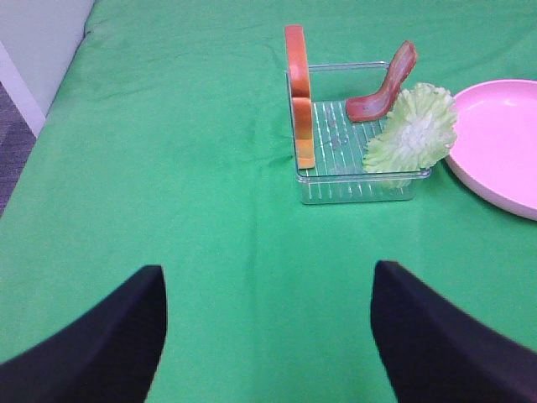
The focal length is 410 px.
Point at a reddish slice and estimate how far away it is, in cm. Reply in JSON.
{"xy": [372, 107], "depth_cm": 53.7}
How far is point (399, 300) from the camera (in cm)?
9.9
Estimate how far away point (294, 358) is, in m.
0.344
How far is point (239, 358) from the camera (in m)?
0.345
